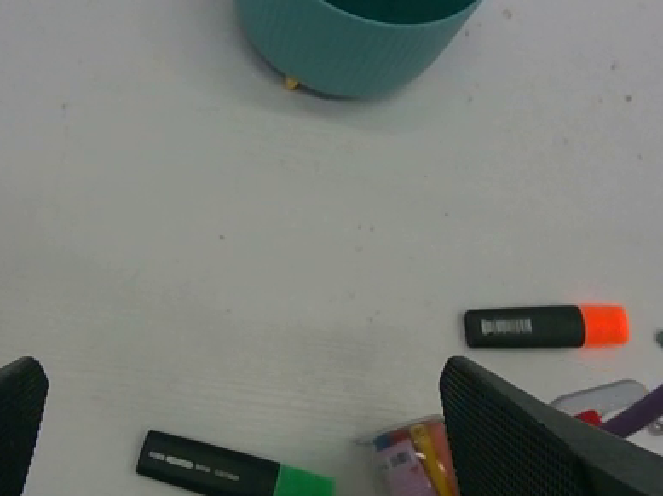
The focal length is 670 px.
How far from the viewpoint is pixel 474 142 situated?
0.465m

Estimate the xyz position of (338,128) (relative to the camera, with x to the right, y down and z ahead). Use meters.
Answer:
(0.004, -0.077, 0.439)

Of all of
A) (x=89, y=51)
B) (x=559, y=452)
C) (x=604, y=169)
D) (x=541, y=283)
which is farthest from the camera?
(x=604, y=169)

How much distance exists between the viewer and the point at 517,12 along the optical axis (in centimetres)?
51.3

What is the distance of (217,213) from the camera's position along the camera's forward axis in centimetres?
39.8

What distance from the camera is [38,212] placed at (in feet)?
1.209

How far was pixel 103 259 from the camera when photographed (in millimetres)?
370

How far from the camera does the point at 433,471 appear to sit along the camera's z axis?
33.8 cm

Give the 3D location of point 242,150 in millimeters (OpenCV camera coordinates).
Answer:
(-56, -60, 416)

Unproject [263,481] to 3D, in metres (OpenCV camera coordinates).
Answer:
(-0.036, 0.122, 0.339)

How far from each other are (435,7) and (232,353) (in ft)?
0.751

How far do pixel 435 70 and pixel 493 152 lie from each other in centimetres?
7.0

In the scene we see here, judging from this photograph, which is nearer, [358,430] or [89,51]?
[358,430]

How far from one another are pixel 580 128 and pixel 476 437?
413 mm

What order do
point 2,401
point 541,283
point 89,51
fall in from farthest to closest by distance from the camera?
point 541,283 → point 89,51 → point 2,401

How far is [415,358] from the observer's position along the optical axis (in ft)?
1.319

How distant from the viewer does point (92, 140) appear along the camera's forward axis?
1.285ft

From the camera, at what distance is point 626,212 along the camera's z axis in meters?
0.480

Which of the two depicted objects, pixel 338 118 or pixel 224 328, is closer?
pixel 224 328

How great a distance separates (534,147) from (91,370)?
12.90 inches

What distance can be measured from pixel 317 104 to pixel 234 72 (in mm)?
58

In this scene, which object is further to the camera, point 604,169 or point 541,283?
point 604,169

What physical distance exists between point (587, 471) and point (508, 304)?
35.1cm
